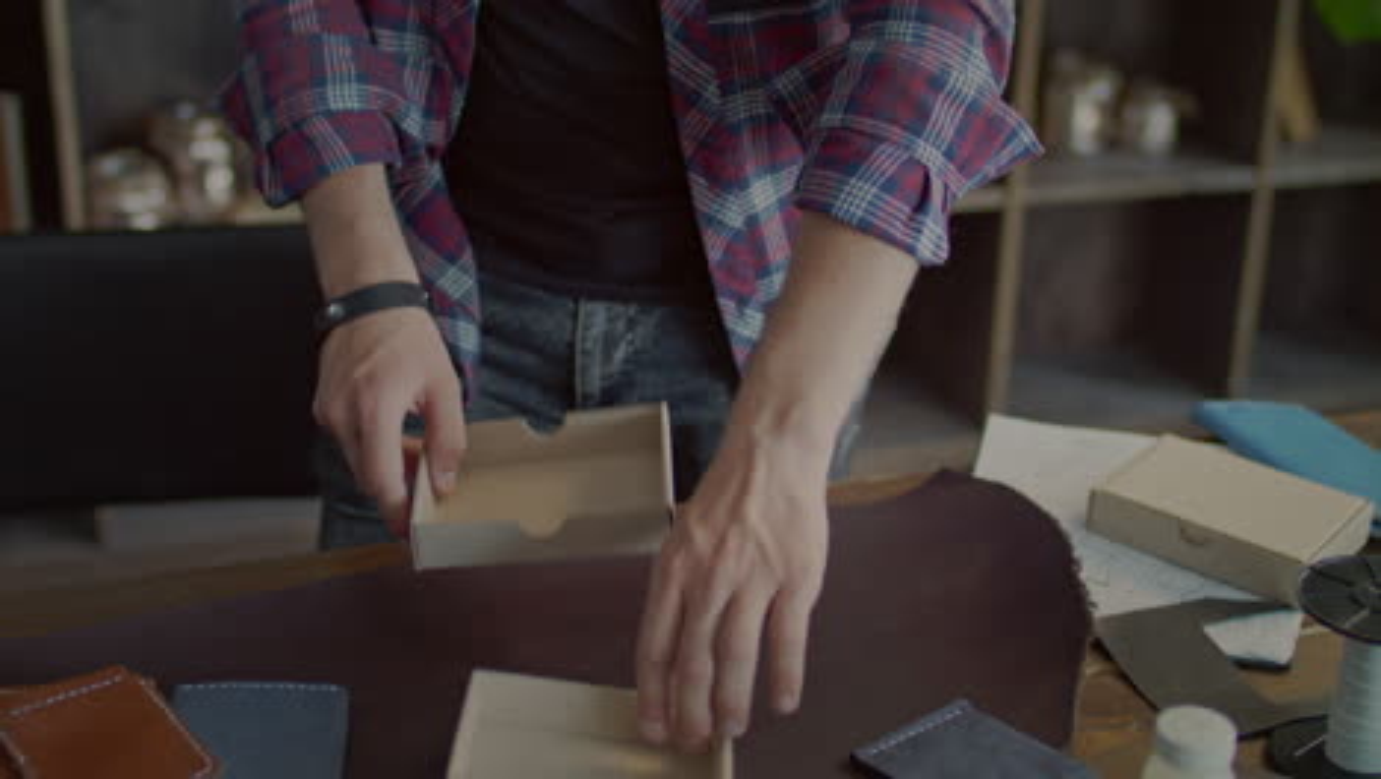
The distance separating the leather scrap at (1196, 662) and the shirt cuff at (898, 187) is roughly 0.274 metres.
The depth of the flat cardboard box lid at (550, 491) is 1.158 metres.
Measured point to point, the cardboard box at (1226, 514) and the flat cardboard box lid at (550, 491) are 0.349 metres apart.
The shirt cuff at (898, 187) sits 1.070 metres from the camera.
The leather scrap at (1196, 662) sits 1.126 metres from the camera.
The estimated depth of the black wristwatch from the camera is 1.158 metres.
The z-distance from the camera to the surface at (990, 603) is 1.133 metres.
